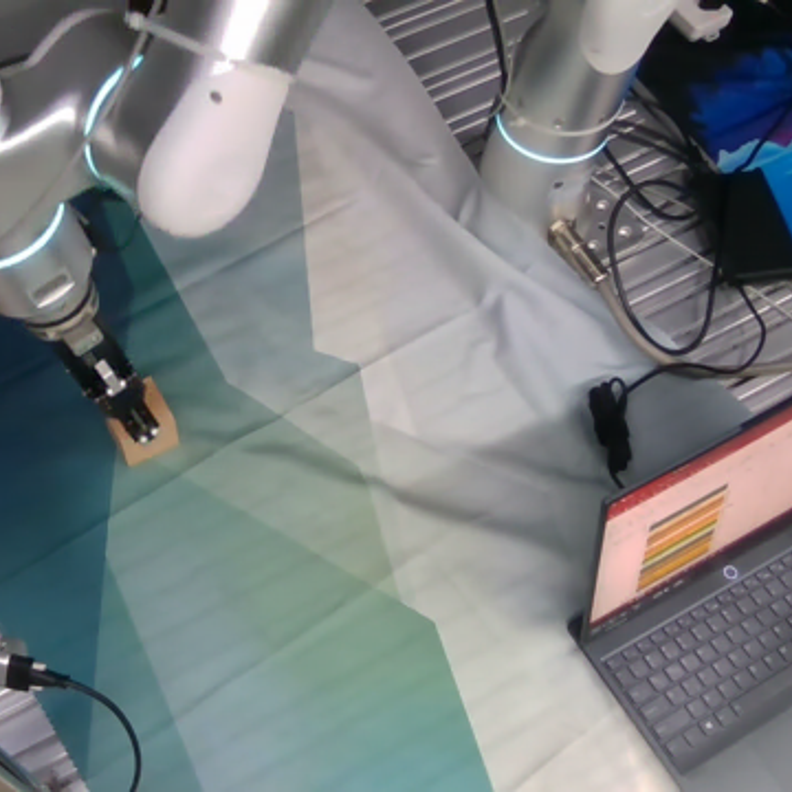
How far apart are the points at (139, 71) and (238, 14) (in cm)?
7.8
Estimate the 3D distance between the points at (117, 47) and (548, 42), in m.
0.482
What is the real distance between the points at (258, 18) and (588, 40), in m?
0.443
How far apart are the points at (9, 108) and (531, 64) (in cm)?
56.8
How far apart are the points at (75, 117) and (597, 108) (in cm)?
58.3
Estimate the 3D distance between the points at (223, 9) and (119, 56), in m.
0.089
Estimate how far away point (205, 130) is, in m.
0.628
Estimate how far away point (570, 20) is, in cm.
92.5
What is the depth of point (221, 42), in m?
0.614
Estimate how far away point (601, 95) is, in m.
1.002
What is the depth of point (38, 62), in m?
0.658
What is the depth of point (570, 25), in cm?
92.9
